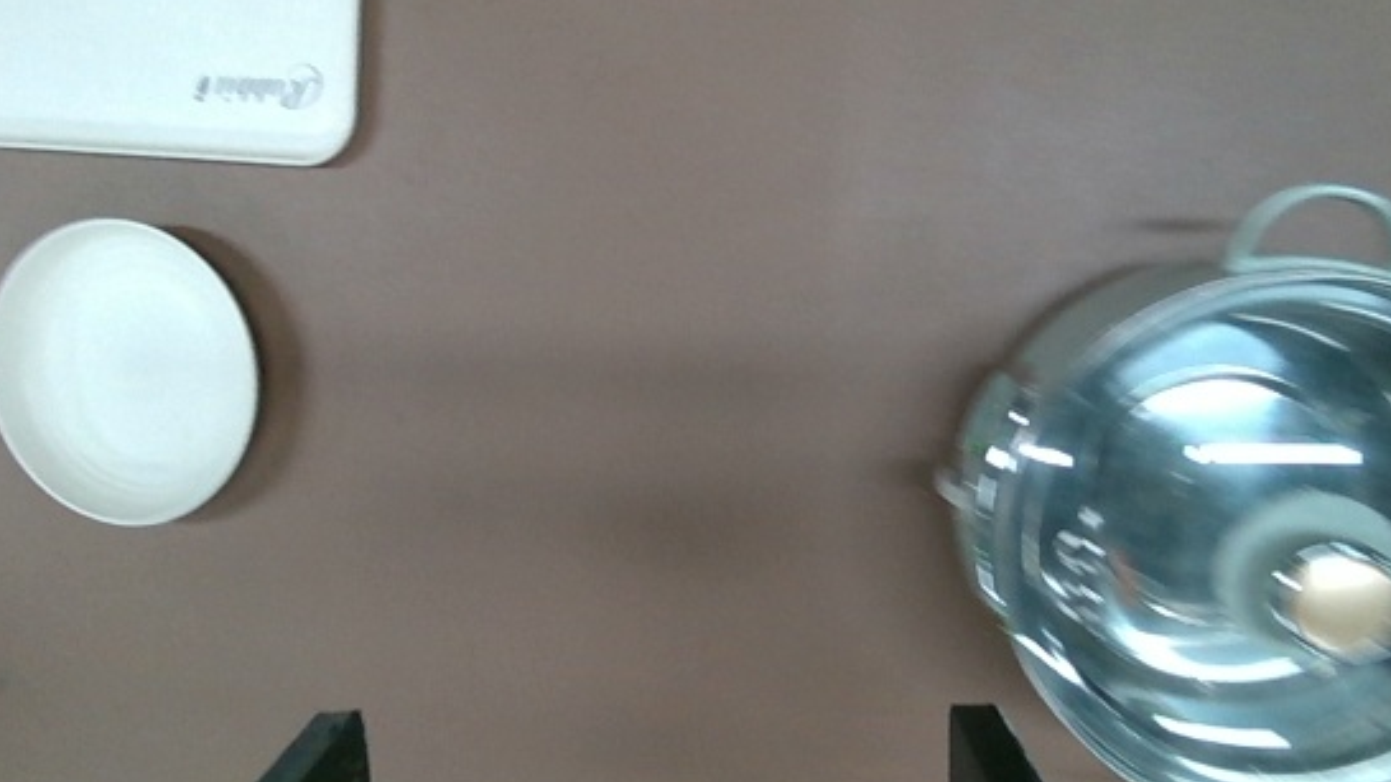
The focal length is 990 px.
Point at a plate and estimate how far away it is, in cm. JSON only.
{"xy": [121, 375], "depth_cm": 65.3}
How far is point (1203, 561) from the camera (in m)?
0.405
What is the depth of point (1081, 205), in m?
0.534
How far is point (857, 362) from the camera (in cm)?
56.5
